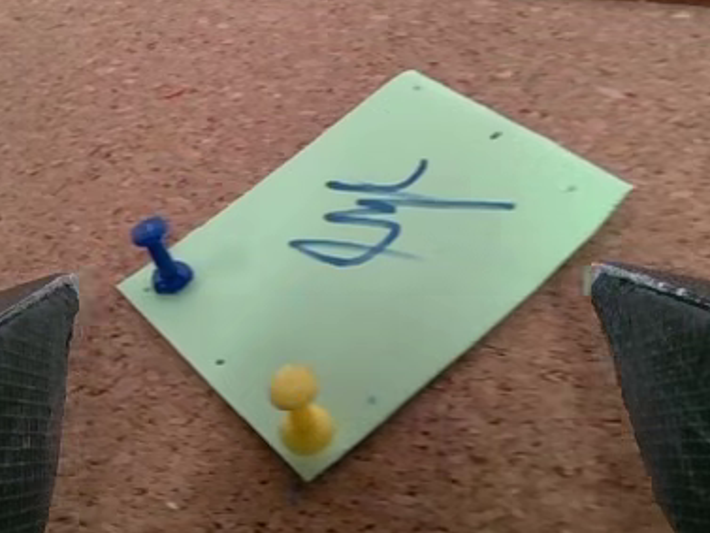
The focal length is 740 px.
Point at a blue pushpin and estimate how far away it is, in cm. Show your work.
Location: (174, 274)
Opposite edges: (143, 220), (179, 291)
Size in pixels = √((179 - 143)² + (291 - 220)²) = 80 px
Real size ≈ 1.4 cm
Depth = focal length × real size / size in pixels = 740 × 1.4 / 80 = 12.9 cm
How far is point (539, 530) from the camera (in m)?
0.098
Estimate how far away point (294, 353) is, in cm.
12.0
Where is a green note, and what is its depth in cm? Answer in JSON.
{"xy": [370, 260], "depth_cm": 12.9}
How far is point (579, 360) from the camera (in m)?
0.112
